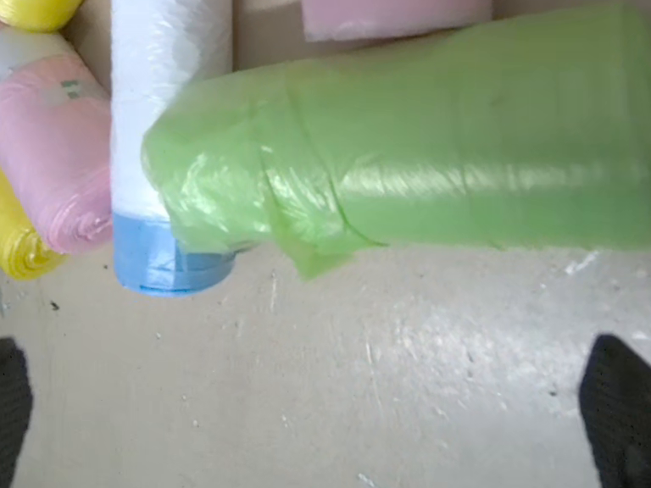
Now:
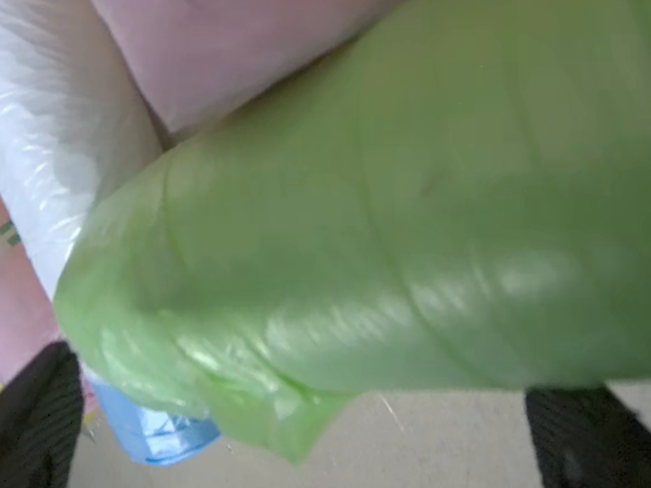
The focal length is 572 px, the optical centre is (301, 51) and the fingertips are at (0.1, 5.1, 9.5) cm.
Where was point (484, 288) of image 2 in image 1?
[510, 178]
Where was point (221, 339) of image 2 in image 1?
[309, 172]
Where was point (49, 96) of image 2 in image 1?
out of view
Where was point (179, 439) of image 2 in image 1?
[173, 278]
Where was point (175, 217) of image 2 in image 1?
[300, 96]
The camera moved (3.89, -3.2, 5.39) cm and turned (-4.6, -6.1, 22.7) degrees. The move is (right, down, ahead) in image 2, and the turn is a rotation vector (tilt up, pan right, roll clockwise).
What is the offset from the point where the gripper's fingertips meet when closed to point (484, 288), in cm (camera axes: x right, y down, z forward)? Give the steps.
In image 1: (510, 178)
Lens distortion: small
Without the rotation = (510, 178) rotated by (4.6, 6.1, -22.7) degrees = (604, 31)
Disparity in y = 31 - 288 = -257 px
Pixels from centre = 31 - 51 = -20 px
Depth = (focal length × move down - pixels from centre × move ahead) / disparity = (572 × (-3.2) - (-20) × 5.39) / (-257) = (-1830.4 - (-107.8)) / (-257) = -1722.6 / (-257) = 6.7 cm
Right of the camera ≈ 2.1 cm
Down from the camera ≈ 2.6 cm
From the fingertips = (right, down, depth) - fingertips = (2.1, 2.6, 6.7) - (0.1, 5.1, 9.5) = (2.0, -2.5, -2.8) cm
Between the fingers? no
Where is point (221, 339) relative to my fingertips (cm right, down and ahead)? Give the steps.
In image 1: (309, 172)
Lens distortion: small
Without the rotation = (309, 172) rotated by (4.6, 6.1, -22.7) degrees = (405, 103)
Disparity in y = 103 - 339 = -236 px
Pixels from centre = 103 - 51 = 52 px
Depth = (focal length × move down - pixels from centre × move ahead) / disparity = (572 × (-3.2) - 52 × 5.39) / (-236) = (-1830.4 - 280.28) / (-236) = -2110.68 / (-236) = 8.9 cm
Right of the camera ≈ -1.3 cm
Down from the camera ≈ 4.2 cm
From the fingertips = (right, down, depth) - fingertips = (-1.3, 4.2, 8.9) - (0.1, 5.1, 9.5) = (-1.4, -0.9, -0.6) cm
Between the fingers? maybe
